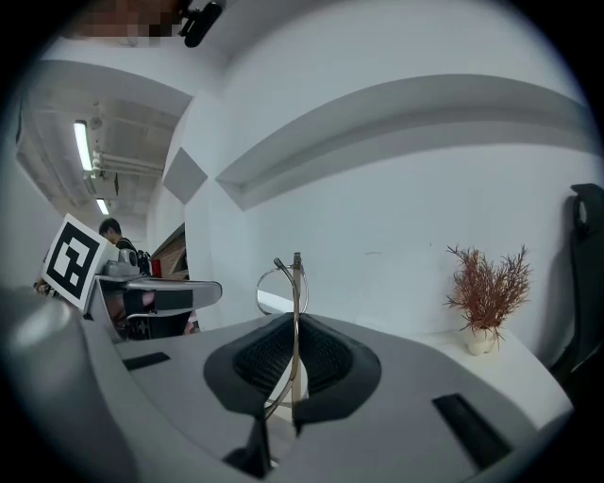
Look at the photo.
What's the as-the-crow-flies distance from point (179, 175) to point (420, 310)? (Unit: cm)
They're about 120.1 centimeters apart.

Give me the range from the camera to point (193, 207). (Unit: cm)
Around 67.9 centimeters.

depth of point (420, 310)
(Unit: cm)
I'd say 33.6 centimeters.

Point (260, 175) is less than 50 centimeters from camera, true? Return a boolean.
False

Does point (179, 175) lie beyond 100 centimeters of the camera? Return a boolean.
False

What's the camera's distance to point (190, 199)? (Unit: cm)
Approximately 72.0 centimeters.

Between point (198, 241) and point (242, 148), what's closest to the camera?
The nearer one is point (242, 148).

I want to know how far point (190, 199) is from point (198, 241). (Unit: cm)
About 30.5 centimeters apart.

